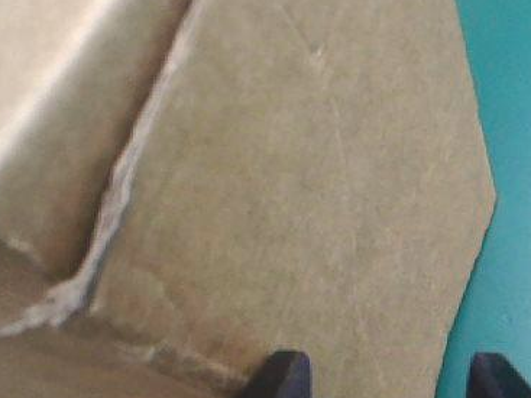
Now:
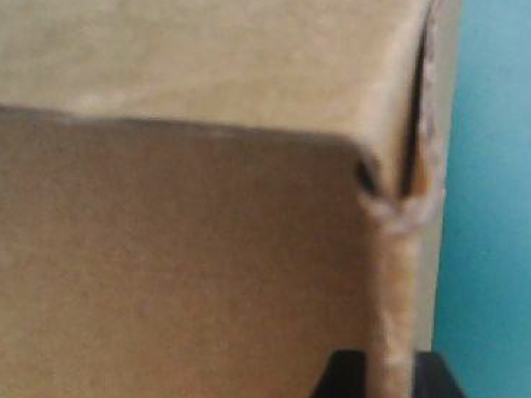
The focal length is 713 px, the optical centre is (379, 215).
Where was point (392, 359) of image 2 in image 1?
moved
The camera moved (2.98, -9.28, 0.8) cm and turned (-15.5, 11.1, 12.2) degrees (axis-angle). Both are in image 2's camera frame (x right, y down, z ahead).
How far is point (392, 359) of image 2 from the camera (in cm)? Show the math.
Same point in image 1: it moved, so can't triangulate
Estimated depth ≈ 9.1 cm
